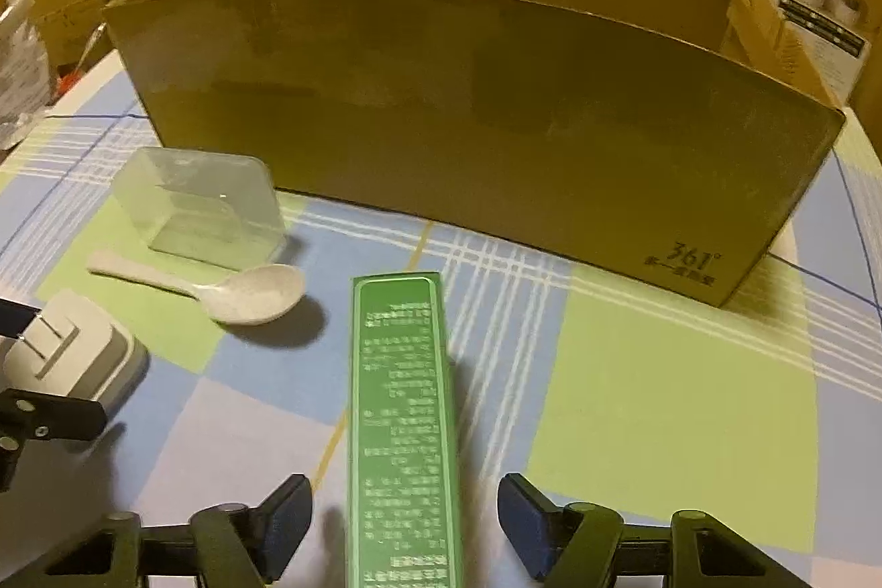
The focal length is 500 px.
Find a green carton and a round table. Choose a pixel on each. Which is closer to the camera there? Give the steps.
Green carton: at (402, 436), depth ≈ 12.5 cm
Round table: at (670, 383), depth ≈ 20.2 cm
Depths: 12.5 < 20.2
Closer to the camera: green carton
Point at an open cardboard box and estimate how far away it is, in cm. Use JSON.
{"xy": [469, 121], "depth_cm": 18.7}
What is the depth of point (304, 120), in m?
0.217
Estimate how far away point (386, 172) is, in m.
0.231
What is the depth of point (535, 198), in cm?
21.1
